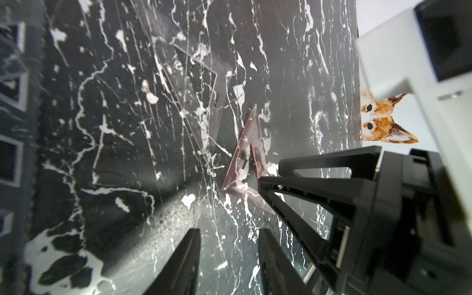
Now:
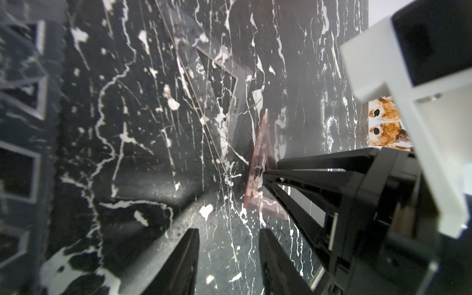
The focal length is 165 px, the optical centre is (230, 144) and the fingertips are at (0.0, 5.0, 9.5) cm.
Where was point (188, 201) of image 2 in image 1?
[170, 190]
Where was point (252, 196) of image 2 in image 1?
[236, 187]
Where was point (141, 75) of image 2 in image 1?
[120, 71]
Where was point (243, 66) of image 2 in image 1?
[222, 63]
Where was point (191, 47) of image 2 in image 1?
[168, 45]
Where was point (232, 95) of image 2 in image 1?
[212, 89]
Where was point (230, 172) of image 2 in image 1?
[212, 163]
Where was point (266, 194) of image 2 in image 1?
[251, 186]
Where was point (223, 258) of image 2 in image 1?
[207, 246]
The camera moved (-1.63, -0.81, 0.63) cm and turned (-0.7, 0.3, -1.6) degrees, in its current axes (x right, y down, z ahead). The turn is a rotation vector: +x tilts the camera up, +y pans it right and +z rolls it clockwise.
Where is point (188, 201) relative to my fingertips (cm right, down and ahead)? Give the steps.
Match in image 1: (170, 190)
Lens distortion: small
Corrected for the turn = (170, 190) rotated by (0.7, -0.3, 1.6) degrees = (168, 186)
Disparity in x = 168 - 188 = -20 px
Pixels from centre = 168 - 230 = -62 px
Depth = (focal length × move right - pixels from centre × move ahead) / disparity = (165 × (-1.63) - (-62) × 0.63) / (-20) = (-268.95 - (-39.06)) / (-20) = -229.89 / (-20) = 11.5 cm
Right of the camera ≈ -2.9 cm
Down from the camera ≈ 3.7 cm
Offset = (right, down, depth) - fingertips = (-2.9, 3.7, 11.5) - (0.0, 5.0, 9.5) = (-2.9, -1.3, 2.0) cm
Between the fingers? no
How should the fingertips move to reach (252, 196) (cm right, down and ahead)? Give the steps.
Match in image 1: (236, 187)
Lens distortion: small
Corrected for the turn = (236, 187) rotated by (0.7, -0.3, 1.6) degrees = (234, 185)
Disparity in x = 234 - 252 = -18 px
Pixels from centre = 234 - 230 = 4 px
Depth = (focal length × move right - pixels from centre × move ahead) / disparity = (165 × (-1.63) - 4 × 0.63) / (-18) = (-268.95 - 2.52) / (-18) = -271.47 / (-18) = 15.1 cm
Right of the camera ≈ 2.0 cm
Down from the camera ≈ 4.5 cm
Offset = (right, down, depth) - fingertips = (2.0, 4.5, 15.1) - (0.0, 5.0, 9.5) = (2.0, -0.5, 5.6) cm
Between the fingers? no
